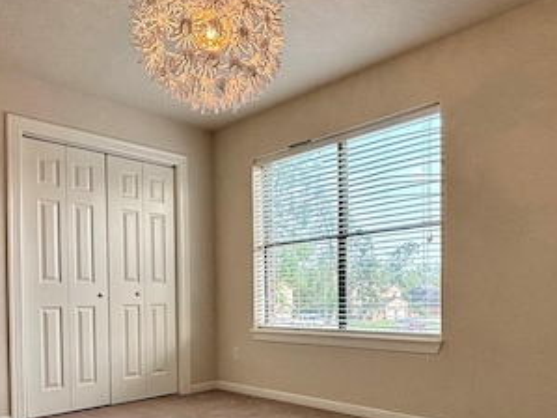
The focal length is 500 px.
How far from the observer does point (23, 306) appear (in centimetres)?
387

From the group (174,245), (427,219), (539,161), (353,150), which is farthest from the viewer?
(174,245)

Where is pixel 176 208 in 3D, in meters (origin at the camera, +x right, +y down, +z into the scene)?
(-0.96, 0.04, 4.95)

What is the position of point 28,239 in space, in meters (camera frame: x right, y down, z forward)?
(-1.90, 0.28, 4.03)

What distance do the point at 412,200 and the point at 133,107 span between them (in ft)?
8.71

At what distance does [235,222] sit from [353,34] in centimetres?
216

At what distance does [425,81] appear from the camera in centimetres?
354

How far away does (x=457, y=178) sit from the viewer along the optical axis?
3255 mm

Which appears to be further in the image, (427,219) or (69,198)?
(69,198)

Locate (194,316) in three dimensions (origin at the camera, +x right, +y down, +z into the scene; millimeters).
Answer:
(-815, 1089, 4881)

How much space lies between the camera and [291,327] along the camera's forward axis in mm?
4241

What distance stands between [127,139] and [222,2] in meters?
2.64

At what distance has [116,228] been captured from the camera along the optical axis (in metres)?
4.53

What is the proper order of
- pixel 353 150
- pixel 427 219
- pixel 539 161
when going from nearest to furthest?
pixel 539 161 → pixel 427 219 → pixel 353 150

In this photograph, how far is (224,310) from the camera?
4944 millimetres

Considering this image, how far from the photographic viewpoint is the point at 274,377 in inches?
170

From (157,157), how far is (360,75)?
201cm

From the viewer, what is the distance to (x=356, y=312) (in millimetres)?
3773

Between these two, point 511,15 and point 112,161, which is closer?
point 511,15

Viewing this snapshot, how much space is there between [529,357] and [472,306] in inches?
18.4

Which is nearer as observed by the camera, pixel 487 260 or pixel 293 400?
pixel 487 260

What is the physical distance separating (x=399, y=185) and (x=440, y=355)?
4.12 feet

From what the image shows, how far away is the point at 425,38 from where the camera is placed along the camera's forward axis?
348cm
